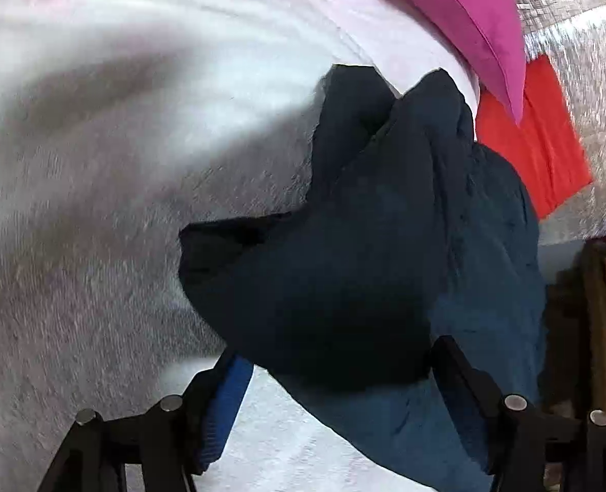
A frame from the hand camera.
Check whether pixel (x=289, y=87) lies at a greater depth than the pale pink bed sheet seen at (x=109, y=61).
yes
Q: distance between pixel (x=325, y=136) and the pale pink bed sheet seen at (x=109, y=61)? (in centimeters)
13.9
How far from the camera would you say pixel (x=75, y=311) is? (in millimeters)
102
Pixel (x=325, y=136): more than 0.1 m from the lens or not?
yes
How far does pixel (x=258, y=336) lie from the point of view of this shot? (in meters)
0.107
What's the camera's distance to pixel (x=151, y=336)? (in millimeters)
122
